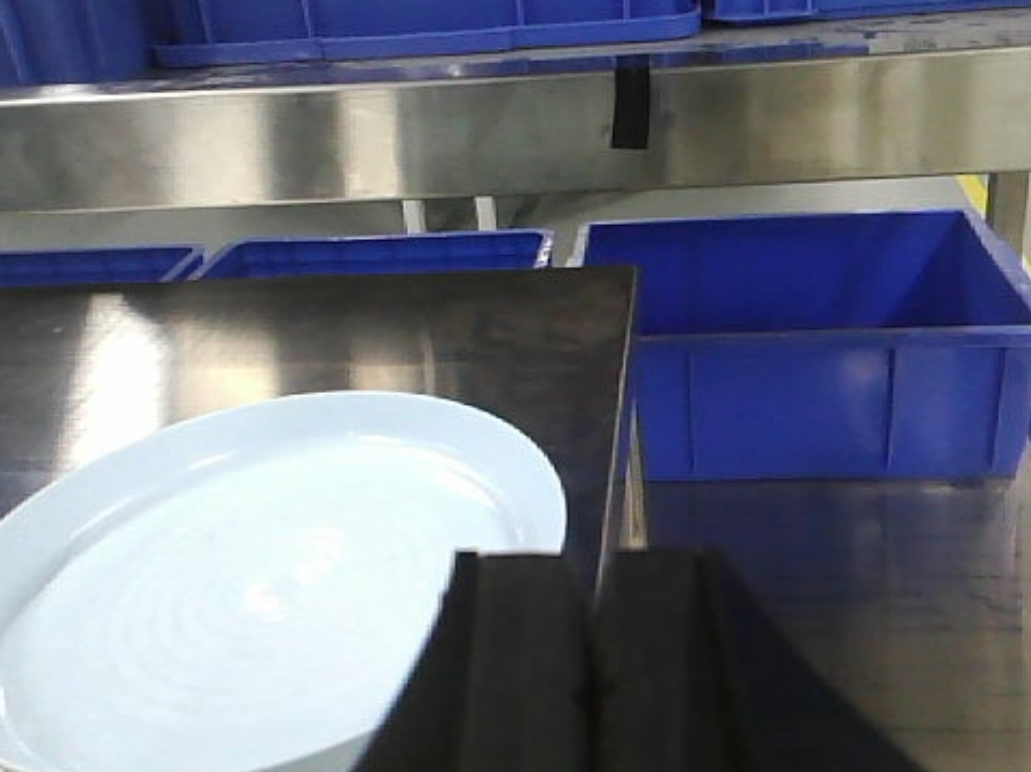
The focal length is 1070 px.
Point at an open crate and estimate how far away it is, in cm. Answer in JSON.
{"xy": [825, 346], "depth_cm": 104.5}
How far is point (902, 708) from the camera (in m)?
0.830
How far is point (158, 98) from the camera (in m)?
0.536
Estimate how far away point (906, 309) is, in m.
1.241
